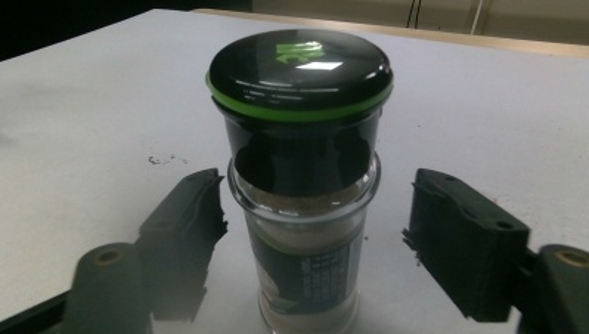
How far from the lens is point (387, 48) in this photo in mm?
362

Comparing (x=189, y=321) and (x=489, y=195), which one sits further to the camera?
(x=489, y=195)

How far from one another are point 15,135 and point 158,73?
0.144 m

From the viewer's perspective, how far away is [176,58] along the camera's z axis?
38.1 centimetres

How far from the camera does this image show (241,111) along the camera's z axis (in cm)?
5.5

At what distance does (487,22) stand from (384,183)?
1.400 metres

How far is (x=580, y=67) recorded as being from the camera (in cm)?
29.9

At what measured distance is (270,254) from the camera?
0.081 metres

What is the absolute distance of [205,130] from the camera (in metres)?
0.252

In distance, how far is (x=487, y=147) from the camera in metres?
0.217

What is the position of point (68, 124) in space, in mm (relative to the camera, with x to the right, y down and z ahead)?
(-196, -37, 273)

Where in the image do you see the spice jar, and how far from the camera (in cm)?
[303, 192], 6.6 cm

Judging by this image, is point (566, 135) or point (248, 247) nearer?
point (248, 247)

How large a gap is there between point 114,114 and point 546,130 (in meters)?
0.343

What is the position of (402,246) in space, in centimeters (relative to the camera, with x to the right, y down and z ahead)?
(5.3, 3.9, 16.0)

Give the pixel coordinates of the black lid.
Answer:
[300,67]

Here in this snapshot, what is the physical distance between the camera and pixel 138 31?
1.566 ft
